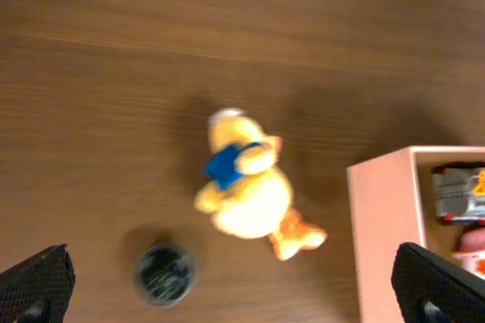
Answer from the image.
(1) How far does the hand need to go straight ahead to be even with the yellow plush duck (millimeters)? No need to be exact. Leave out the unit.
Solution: 168
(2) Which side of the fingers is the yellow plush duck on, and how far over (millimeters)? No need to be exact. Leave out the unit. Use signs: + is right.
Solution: 9
